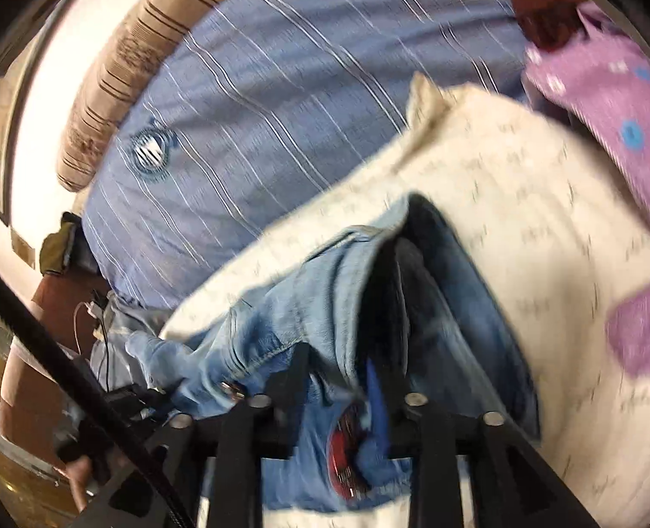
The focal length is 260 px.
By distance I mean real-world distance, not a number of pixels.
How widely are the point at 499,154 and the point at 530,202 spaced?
0.242ft

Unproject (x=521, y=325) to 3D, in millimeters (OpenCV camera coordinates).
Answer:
(139, 41, 145)

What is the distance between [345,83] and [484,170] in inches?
8.77

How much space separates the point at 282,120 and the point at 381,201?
0.21m

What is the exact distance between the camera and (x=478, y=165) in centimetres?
23.3

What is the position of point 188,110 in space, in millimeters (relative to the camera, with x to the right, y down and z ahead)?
(-245, -280, 371)

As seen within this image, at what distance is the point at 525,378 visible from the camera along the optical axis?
122 millimetres

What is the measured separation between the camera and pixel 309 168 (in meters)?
0.39

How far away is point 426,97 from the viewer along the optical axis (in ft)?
0.82

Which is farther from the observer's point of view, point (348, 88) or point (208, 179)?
point (208, 179)

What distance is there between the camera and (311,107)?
34.0 centimetres

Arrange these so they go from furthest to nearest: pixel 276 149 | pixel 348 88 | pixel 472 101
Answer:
pixel 276 149, pixel 348 88, pixel 472 101

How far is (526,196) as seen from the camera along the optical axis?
0.601 feet

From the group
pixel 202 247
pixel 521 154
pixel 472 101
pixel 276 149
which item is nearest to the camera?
pixel 521 154

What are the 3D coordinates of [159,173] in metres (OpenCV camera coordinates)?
(-0.342, -0.193, 0.449)

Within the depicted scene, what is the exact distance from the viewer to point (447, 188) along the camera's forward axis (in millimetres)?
248

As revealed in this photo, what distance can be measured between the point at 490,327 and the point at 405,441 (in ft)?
0.42

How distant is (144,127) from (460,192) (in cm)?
58.5

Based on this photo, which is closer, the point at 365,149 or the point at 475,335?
the point at 475,335

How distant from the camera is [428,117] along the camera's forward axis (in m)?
0.27

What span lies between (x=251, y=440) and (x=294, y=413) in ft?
0.07

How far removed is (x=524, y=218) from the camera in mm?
178

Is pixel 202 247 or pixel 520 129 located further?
pixel 202 247
